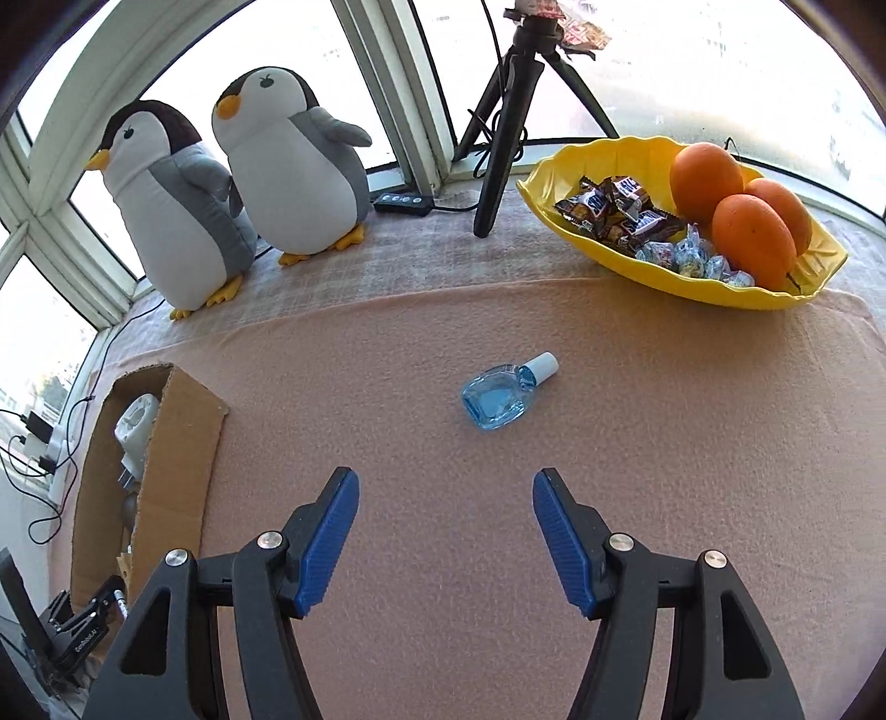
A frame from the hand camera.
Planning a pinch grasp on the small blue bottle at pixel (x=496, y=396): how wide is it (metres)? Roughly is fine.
0.03
